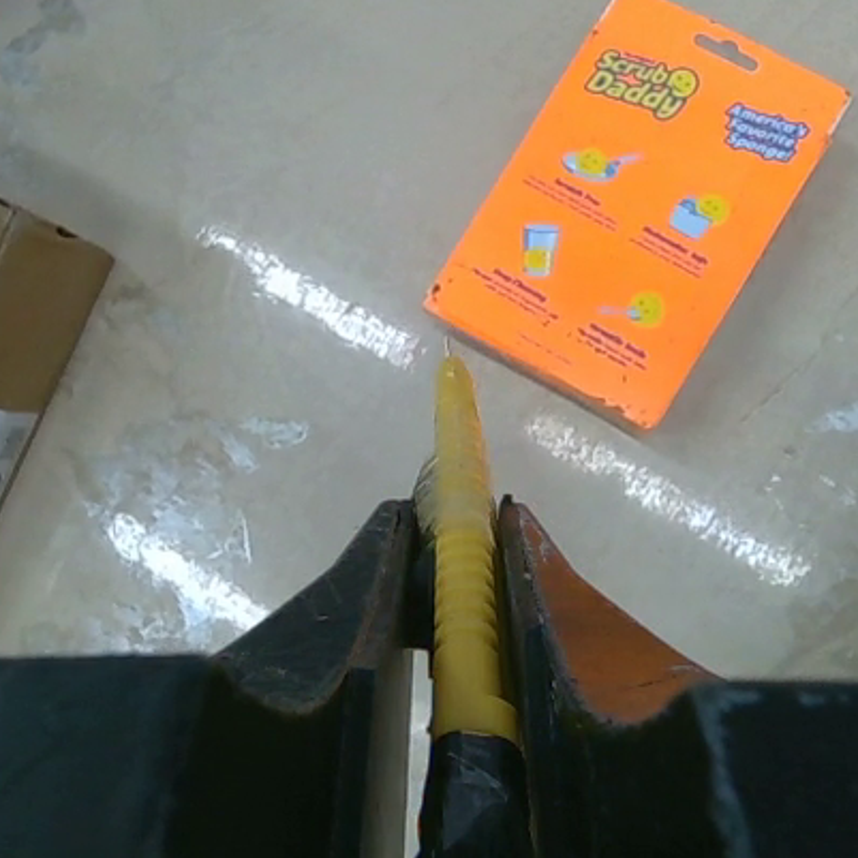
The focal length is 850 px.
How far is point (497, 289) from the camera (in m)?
0.33
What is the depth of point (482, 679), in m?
0.10
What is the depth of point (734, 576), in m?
0.35
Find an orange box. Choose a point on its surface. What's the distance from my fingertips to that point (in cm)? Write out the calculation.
Where the fingertips would meet: pixel (456, 518), depth: about 14.9 cm
Orange box: pixel (625, 223), depth: about 32.6 cm
Ahead = object depth - fingertip depth = 32.6 - 14.9 = 17.7 cm
Right of the fingertips: about 6.4 cm
Down from the fingertips: about -9.3 cm
Distance = sqrt(ahead^2 + right^2 + down^2) = sqrt(17.7^2 + 6.4^2 + (-9.3)^2) = 21.0 cm
